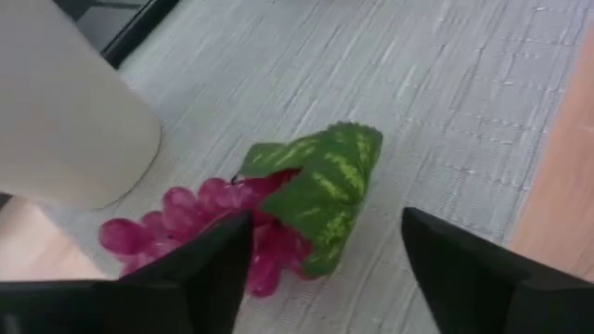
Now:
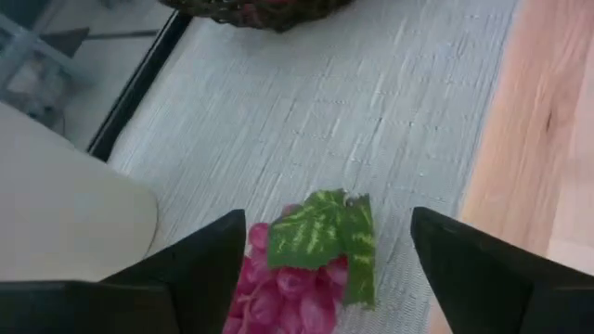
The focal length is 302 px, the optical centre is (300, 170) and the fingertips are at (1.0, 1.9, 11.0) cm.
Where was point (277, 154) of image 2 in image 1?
[313, 79]
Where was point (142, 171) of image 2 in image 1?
[149, 92]
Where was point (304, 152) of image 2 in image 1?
[348, 77]
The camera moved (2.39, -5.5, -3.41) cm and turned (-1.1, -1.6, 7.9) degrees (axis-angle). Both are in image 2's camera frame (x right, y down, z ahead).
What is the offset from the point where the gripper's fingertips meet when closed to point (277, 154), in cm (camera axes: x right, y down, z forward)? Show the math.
In image 1: (313, 79)
Lens distortion: small
With the camera's turn undone = (313, 79) rotated by (1.1, 1.6, -7.9) degrees = (308, 71)
Disparity in y = 71 − 154 = -83 px
Pixels from centre = 71 − 170 = -99 px
Depth = (focal length × move down − pixels from centre × move ahead) ÷ disparity = (302 × (-5.5) − (-99) × (-3.41)) ÷ (-83) = (-1661 − 337.59) ÷ (-83) = -1998.59 ÷ (-83) = 24.1 cm
Right of the camera = (x − centre x) × depth ÷ focal length = (277 − 300) × 24.1 ÷ 302 = -1.8 cm
Down from the camera = (y − centre y) × depth ÷ focal length = (154 − 170) × 24.1 ÷ 302 = -1.3 cm
Offset = (right, down, depth) − fingertips = (-1.8, -1.3, 24.1) − (1.0, 1.9, 11.0) = (-2.8, -3.2, 13.1) cm
Between the fingers? no
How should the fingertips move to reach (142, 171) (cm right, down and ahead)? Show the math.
In image 1: (149, 92)
Lens distortion: small
With the camera's turn undone = (149, 92) rotated by (1.1, 1.6, -7.9) degrees = (149, 108)
Disparity in y = 108 − 171 = -63 px
Pixels from centre = 108 − 170 = -62 px
Depth = (focal length × move down − pixels from centre × move ahead) ÷ disparity = (302 × (-5.5) − (-62) × (-3.41)) ÷ (-63) = (-1661 − 211.42) ÷ (-63) = -1872.42 ÷ (-63) = 29.7 cm
Right of the camera = (x − centre x) × depth ÷ focal length = (142 − 300) × 29.7 ÷ 302 = -15.5 cm
Down from the camera = (y − centre y) × depth ÷ focal length = (171 − 170) × 29.7 ÷ 302 = 0.1 cm
Offset = (right, down, depth) − fingertips = (-15.5, 0.1, 29.7) − (1.0, 1.9, 11.0) = (-16.5, -1.8, 18.7) cm
Between the fingers? no
